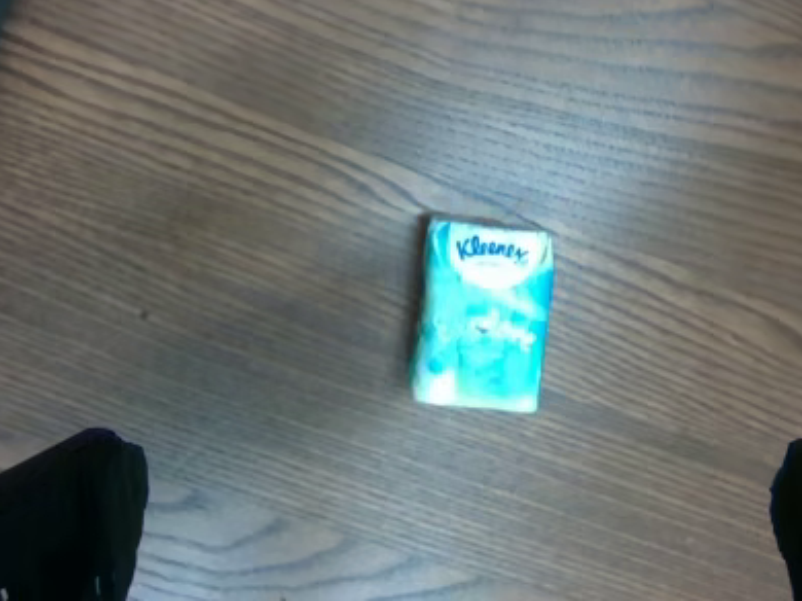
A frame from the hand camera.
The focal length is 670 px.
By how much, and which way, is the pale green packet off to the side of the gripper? That's 0.6 inches to the right.
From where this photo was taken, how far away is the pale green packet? Estimated at 10.6 inches.
